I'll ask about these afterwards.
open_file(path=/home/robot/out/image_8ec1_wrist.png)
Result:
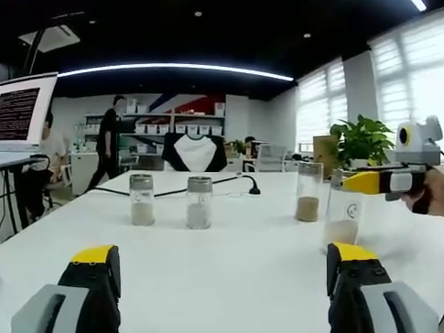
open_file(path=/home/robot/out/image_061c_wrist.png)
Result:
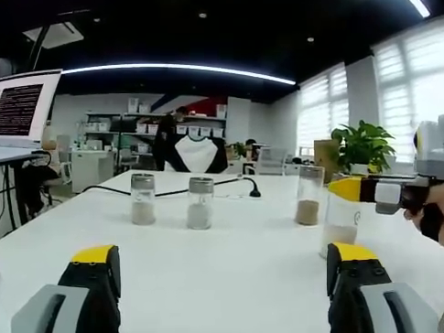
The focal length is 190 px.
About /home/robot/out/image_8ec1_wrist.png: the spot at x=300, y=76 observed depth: 12 feet
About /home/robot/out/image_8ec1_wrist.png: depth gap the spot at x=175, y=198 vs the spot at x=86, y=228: 1 foot
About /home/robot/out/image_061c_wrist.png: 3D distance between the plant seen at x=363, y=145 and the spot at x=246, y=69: 11 feet
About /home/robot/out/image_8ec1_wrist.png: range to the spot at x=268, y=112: 17 feet
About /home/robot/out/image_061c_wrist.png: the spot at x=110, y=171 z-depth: 12 feet
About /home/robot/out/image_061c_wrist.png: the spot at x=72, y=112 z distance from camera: 14 feet
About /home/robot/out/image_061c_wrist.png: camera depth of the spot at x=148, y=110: 16 feet
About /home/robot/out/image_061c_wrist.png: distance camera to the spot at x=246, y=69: 12 feet
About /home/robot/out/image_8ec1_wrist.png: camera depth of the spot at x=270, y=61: 11 feet
